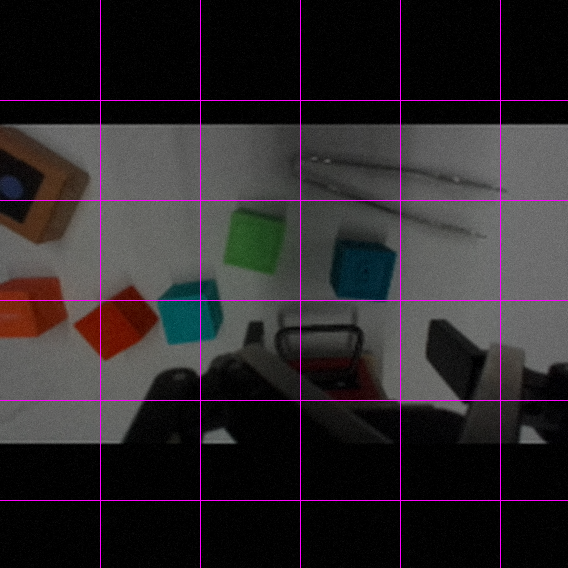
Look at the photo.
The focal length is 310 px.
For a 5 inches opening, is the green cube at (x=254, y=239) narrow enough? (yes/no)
Yes
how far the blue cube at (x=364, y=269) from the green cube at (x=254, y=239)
Roughly 4.7 inches
